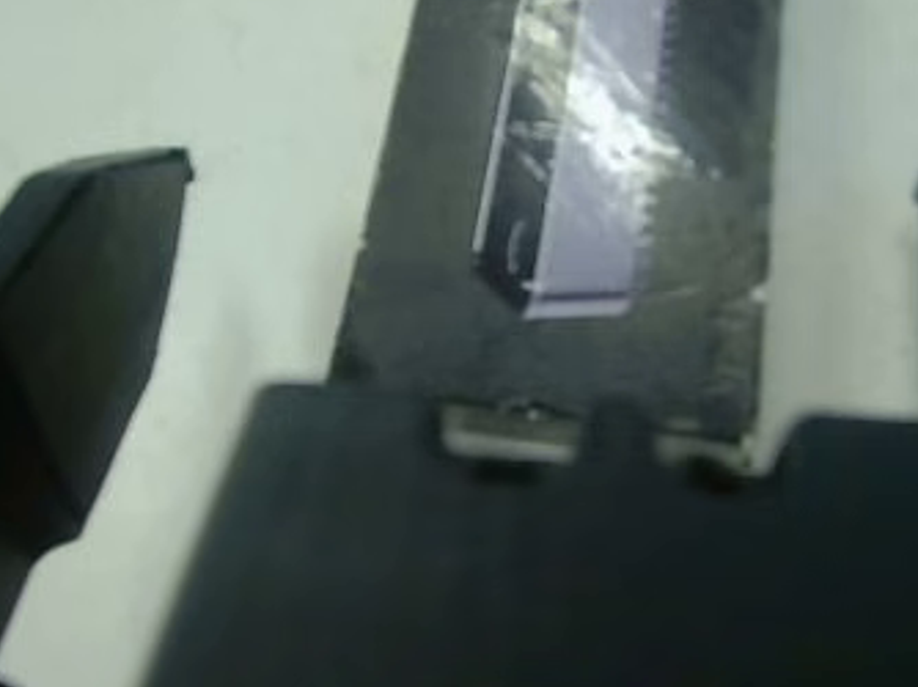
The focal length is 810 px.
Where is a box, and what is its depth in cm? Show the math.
Position in the image: (564, 248)
Edge pixels: (396, 87), (773, 106)
Size in pixels = √((773 − 396)² + (106 − 87)²) = 377 px
True size ≈ 5.1 cm
Distance = focal length × true size / size in pixels = 810 × 5.1 / 377 = 11.0 cm
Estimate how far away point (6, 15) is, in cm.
16.5
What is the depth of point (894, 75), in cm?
13.6
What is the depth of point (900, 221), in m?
0.127
